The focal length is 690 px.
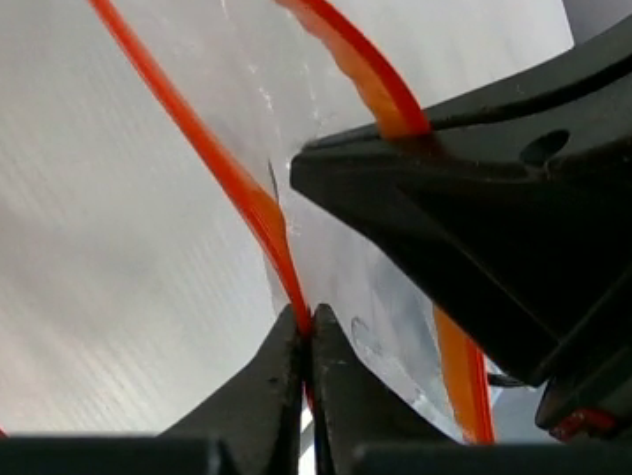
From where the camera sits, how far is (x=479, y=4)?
506 mm

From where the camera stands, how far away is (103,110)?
0.285m

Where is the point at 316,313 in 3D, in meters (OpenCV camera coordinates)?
(0.000, 0.015, 0.140)

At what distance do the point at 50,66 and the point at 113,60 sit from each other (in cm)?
2.9

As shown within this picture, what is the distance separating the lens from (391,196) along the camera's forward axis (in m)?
0.159

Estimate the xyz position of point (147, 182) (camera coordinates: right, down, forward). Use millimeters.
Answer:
(-73, -24, 299)

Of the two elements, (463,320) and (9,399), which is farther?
(9,399)

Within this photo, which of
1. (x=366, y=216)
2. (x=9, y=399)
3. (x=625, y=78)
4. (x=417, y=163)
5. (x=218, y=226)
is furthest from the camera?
(x=218, y=226)

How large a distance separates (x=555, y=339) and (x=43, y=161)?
0.665 ft

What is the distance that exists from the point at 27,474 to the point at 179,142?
28.7 centimetres

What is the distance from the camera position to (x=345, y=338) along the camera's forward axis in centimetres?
12.5

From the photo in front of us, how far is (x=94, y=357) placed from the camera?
0.914 ft

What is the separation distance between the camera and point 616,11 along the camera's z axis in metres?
0.648

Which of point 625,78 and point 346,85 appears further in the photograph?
point 346,85

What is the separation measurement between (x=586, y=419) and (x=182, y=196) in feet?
0.700

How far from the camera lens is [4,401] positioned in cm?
25.2

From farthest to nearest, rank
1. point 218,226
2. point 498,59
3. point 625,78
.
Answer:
point 498,59 → point 218,226 → point 625,78

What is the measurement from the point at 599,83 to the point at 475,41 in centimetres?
40.0

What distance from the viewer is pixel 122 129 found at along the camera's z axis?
0.955 ft

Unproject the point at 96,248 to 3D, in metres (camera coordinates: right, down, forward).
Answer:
(-0.090, 0.004, 0.281)

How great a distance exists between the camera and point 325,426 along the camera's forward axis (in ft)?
0.279

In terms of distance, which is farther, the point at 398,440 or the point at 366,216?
the point at 366,216

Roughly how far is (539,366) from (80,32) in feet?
0.727
